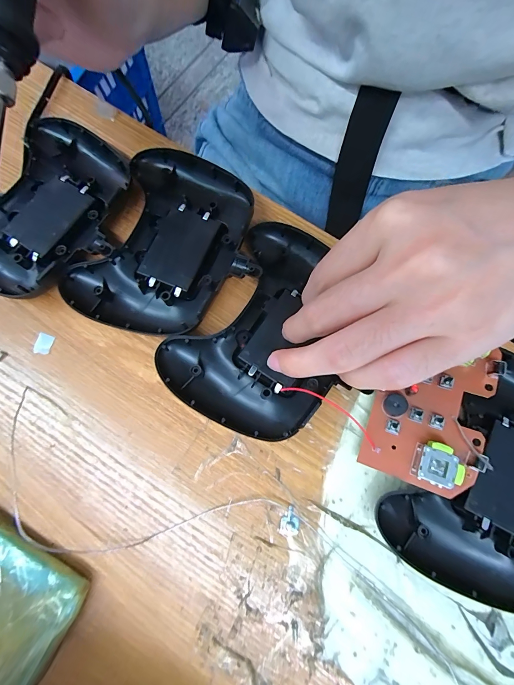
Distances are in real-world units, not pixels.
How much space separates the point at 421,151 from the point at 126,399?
1.001 feet

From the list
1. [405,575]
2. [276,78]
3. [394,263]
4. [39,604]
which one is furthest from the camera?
[276,78]

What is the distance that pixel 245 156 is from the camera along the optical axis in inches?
13.83

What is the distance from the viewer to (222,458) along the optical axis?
0.18 metres

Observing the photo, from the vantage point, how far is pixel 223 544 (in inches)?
6.75

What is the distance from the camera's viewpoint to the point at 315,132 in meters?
0.29

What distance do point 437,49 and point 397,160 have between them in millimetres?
81

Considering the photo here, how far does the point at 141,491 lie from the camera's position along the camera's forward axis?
177 millimetres

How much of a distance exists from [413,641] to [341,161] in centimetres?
33.3

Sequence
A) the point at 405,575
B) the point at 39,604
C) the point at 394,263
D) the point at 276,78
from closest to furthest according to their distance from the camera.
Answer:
the point at 394,263 → the point at 39,604 → the point at 405,575 → the point at 276,78

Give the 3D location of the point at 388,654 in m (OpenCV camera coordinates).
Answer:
(0.066, 0.156, 0.159)

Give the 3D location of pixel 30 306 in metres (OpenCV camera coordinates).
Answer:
(-0.143, -0.023, 0.201)

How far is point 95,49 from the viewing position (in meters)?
0.19

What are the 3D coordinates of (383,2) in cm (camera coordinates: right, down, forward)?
(7.4, -19.8, 18.6)

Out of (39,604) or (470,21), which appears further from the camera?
(470,21)

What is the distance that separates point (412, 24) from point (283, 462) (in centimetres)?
27.1

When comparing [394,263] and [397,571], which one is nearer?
[394,263]

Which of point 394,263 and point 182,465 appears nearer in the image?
point 394,263

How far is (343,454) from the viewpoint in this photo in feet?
0.60

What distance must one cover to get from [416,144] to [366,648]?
343 mm

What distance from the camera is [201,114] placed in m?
1.20

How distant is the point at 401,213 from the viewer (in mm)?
109

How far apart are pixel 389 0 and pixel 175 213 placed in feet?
0.57
